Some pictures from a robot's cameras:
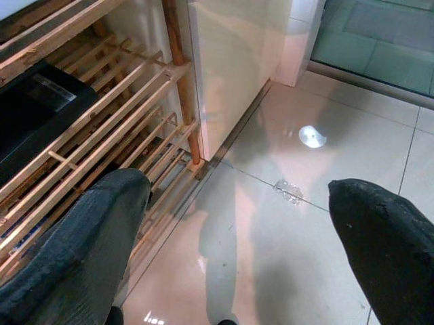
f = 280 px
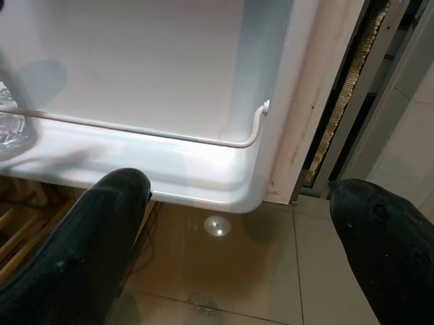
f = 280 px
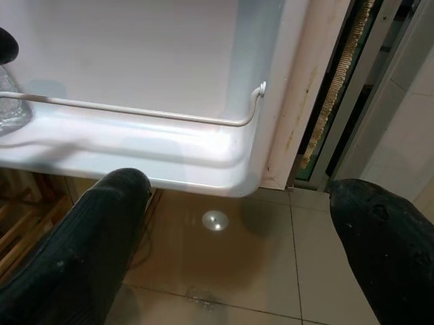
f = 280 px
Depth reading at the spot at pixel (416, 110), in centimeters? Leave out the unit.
83
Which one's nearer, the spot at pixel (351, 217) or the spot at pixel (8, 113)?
spot at pixel (351, 217)
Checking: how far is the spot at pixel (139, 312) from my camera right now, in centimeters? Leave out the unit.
78
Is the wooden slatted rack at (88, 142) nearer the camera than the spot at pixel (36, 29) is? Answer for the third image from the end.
no
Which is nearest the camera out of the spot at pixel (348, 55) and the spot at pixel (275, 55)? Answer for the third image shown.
spot at pixel (275, 55)
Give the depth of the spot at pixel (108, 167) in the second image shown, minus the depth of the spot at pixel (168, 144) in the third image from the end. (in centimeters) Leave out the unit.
-44
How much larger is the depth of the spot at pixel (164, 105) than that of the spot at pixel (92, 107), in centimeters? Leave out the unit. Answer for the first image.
24
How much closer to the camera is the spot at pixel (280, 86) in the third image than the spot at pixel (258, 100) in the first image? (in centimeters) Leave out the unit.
85
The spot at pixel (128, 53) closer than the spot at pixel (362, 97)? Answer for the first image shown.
yes
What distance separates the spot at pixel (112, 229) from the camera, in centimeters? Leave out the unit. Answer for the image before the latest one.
7
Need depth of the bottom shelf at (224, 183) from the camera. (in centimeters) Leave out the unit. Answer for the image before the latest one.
23
